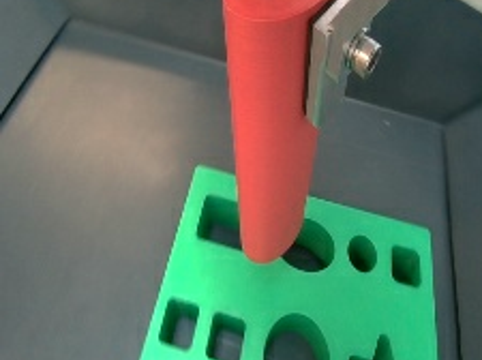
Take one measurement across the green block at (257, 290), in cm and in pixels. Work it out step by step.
Actual size ≈ 23.2 cm
Opposite edges: (161, 290), (431, 290)
Size in pixels = 431 - 161 = 270 px
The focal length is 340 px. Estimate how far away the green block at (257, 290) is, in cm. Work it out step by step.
Depth = focal length * actual size / size in pixels = 340 * 23.2 / 270 = 29.2 cm
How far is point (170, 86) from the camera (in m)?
0.438
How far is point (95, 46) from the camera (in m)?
0.464
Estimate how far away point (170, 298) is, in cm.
27.6
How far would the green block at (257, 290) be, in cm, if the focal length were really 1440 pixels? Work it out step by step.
Depth = focal length * actual size / size in pixels = 1440 * 23.2 / 270 = 123.7 cm
